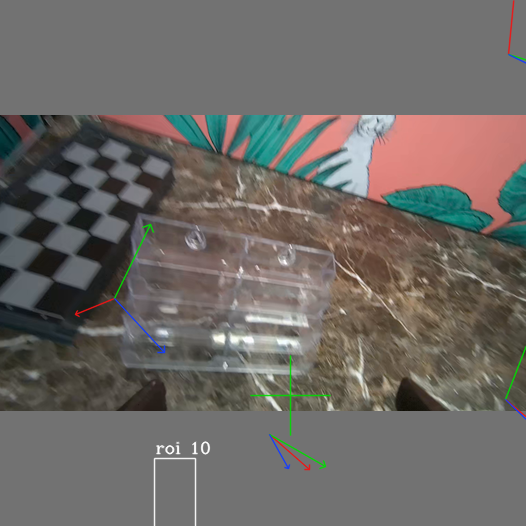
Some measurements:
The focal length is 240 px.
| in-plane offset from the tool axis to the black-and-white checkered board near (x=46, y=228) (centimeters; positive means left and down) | (+23.7, -0.4) |
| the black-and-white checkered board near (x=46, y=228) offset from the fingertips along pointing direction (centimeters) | 16.5 |
